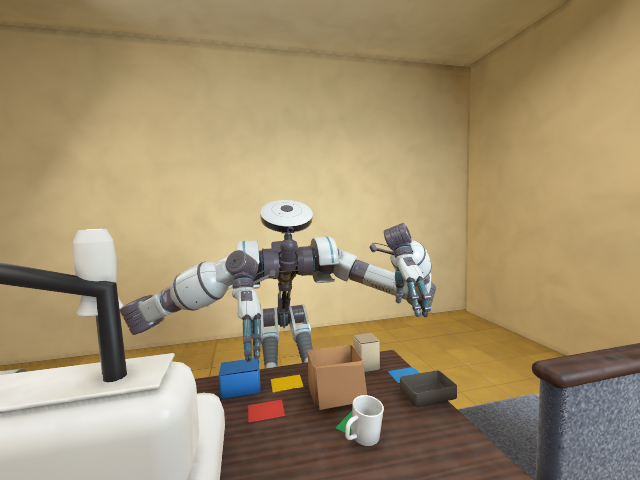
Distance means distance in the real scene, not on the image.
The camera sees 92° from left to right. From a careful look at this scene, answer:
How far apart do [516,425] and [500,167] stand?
2.81 m

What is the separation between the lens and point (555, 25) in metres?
2.62

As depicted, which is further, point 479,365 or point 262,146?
point 262,146

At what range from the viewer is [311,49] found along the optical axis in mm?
3154

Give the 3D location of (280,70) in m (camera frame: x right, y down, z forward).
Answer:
(-0.407, -1.745, 3.160)

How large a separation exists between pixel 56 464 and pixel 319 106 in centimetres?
336.5

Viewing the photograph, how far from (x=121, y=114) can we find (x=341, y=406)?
125.69 inches

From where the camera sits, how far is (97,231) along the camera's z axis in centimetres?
50.3

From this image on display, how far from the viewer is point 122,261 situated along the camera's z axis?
2.97 meters

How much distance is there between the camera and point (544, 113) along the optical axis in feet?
9.05

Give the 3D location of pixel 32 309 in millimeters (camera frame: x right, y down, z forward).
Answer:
(-2654, 642, 2833)

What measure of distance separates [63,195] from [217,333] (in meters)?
1.93

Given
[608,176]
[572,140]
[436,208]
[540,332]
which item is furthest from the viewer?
[436,208]

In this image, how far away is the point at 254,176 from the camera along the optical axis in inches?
125.72

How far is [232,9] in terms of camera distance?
249.4cm

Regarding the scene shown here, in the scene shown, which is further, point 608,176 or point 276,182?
point 276,182

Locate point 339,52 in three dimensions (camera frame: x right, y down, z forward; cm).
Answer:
(20.5, -197.4, 323.1)

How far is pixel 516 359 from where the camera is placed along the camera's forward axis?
2.65m

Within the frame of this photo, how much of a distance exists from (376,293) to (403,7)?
2.78m

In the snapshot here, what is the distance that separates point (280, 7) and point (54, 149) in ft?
7.70

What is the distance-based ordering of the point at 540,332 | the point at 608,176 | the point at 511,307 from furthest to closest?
1. the point at 511,307
2. the point at 540,332
3. the point at 608,176

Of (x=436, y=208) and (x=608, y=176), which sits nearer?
(x=608, y=176)

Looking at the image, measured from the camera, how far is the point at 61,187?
110.31 inches
